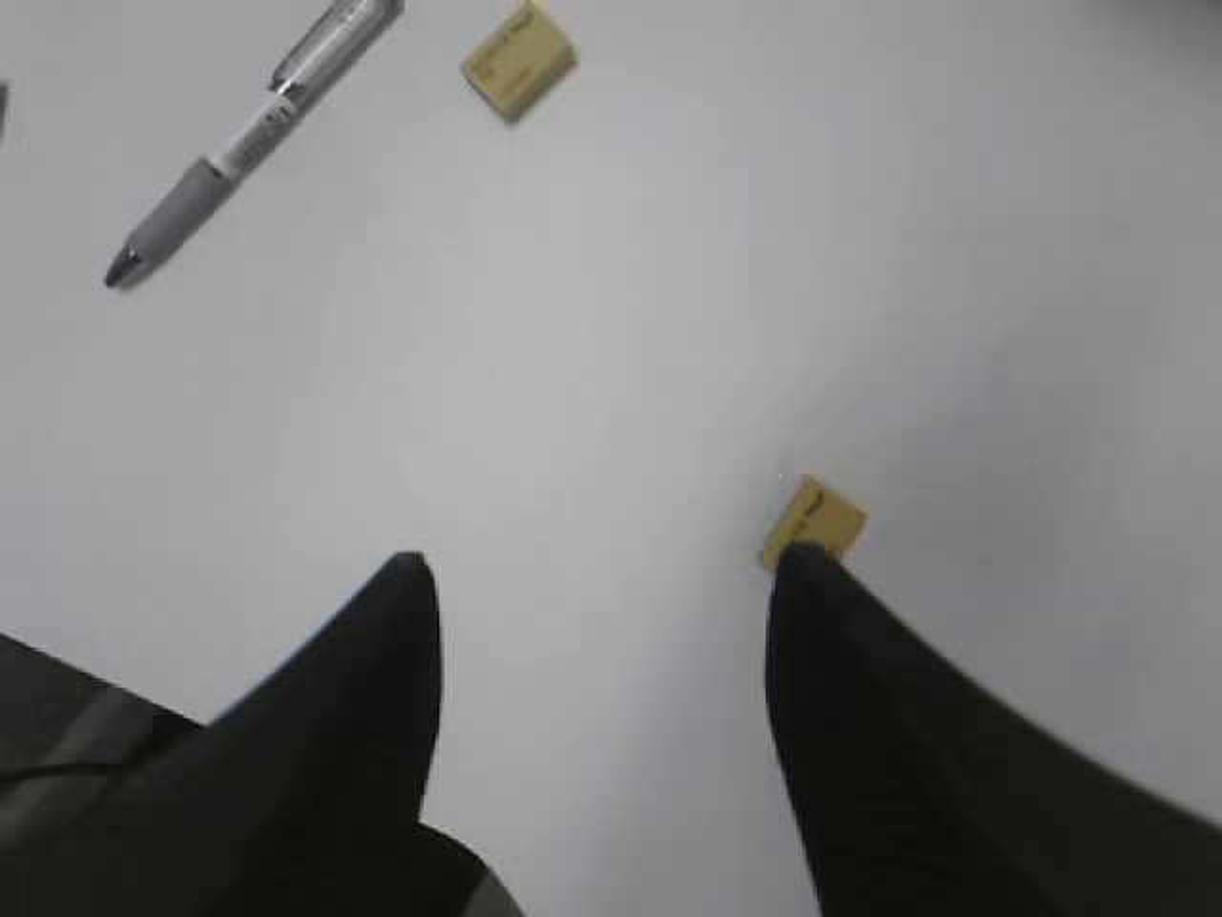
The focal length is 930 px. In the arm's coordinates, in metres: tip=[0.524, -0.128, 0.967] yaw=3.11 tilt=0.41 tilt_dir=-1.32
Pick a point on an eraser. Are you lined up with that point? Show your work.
Eraser: pixel (821, 516)
Where the gripper would land: (663, 481)
Error right in the picture ≈ 0.050 m
Error up in the picture ≈ -0.010 m
Picture right, in the arm's axes = (cos(yaw), sin(yaw)) = (cos(3.11), sin(3.11)) = (-1.000, 0.032)
Picture up, in the arm's axes = (-sin(yaw), cos(yaw)) = (-0.032, -1.000)
Move = error right × picture right + error up × picture up = 0.050 × (-1.000, 0.032) + (-0.010) × (-0.032, -1.000) = (-0.050, 0.012) m
Target = tip + move = (0.524, -0.128) + (-0.050, 0.012) = (0.474, -0.116) m
Distance to move = √((-0.050)² + 0.012²) = 0.051 m
Lined up (within 0.02 m)? 0.051 ≥ 0.02, so no
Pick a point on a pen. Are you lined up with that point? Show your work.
Pen: pixel (312, 71)
Where the gripper would land: (663, 481)
Error right in the picture ≈ -0.116 m
Error up in the picture ≈ 0.135 m
Picture right, in the arm's axes = (cos(yaw), sin(yaw)) = (cos(3.11), sin(3.11)) = (-1.000, 0.032)
Picture up, in the arm's axes = (-sin(yaw), cos(yaw)) = (-0.032, -1.000)
Move = error right × picture right + error up × picture up = -0.116 × (-1.000, 0.032) + 0.135 × (-0.032, -1.000) = (0.112, -0.139) m
Target = tip + move = (0.524, -0.128) + (0.112, -0.139) = (0.636, -0.267) m
Distance to move = √(0.112² + (-0.139)²) = 0.179 m
Lined up (within 0.02 m)? 0.179 ≥ 0.02, so no
